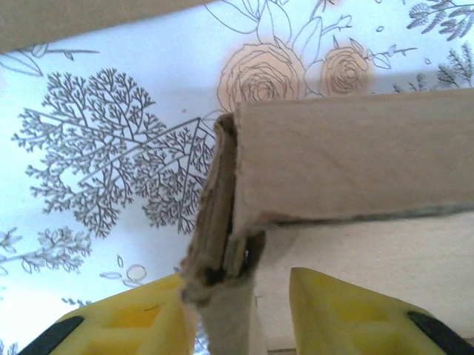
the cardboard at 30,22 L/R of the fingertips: Left
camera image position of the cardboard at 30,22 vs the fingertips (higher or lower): Higher
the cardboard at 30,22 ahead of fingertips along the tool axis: 2.6 centimeters
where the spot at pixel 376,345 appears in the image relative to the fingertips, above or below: Below
